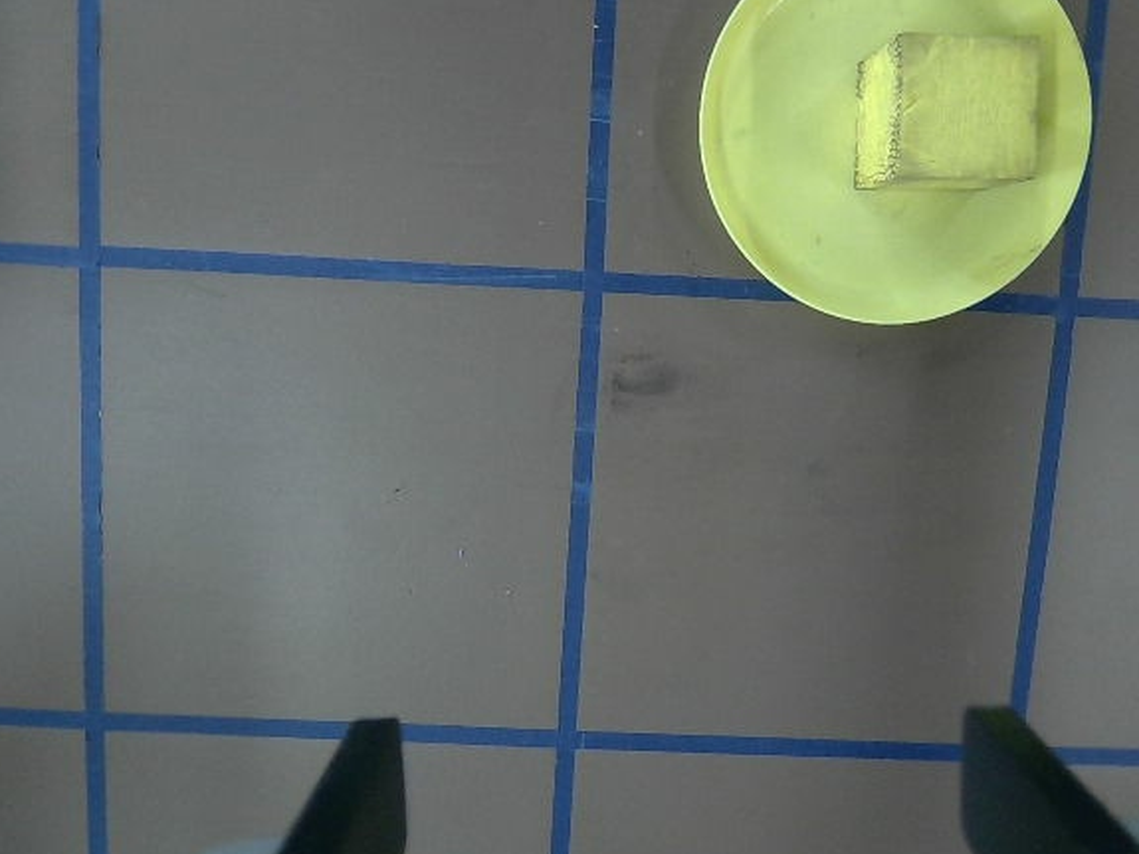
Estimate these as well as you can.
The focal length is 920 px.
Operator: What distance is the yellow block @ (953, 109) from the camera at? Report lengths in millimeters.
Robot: Maybe 390 millimeters.
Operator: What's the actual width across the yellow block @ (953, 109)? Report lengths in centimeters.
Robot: About 8.0 centimeters, judging by the image.
